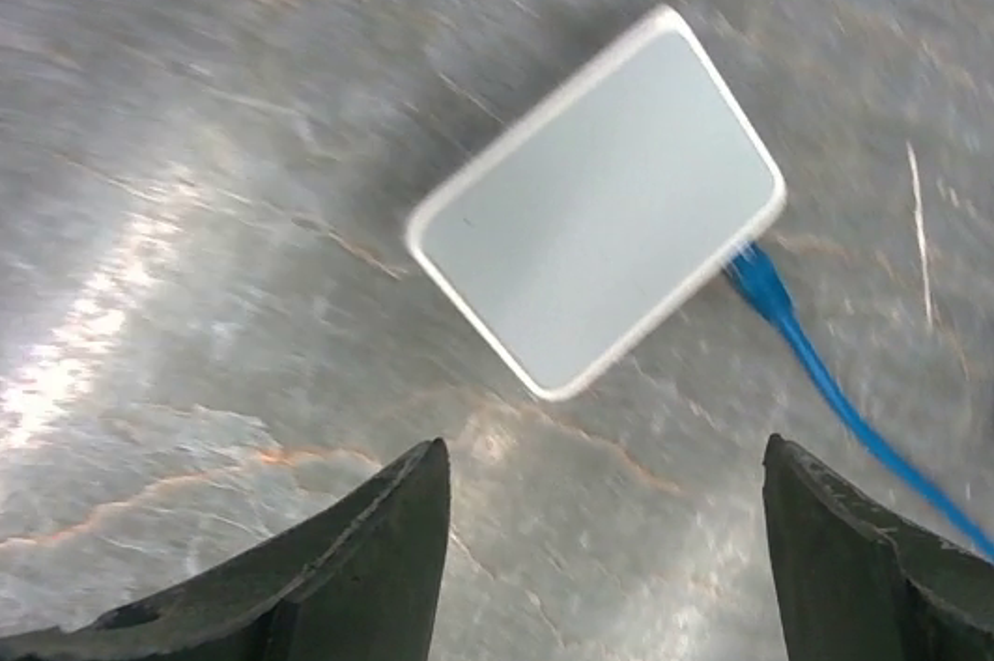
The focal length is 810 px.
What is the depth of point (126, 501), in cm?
22.7
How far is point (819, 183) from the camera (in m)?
0.285
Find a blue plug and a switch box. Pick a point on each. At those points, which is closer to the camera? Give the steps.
Blue plug: pixel (759, 281), depth ≈ 26.8 cm
Switch box: pixel (598, 200), depth ≈ 23.5 cm
Comparison: 23.5 < 26.8
Answer: switch box
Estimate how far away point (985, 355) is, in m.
0.327
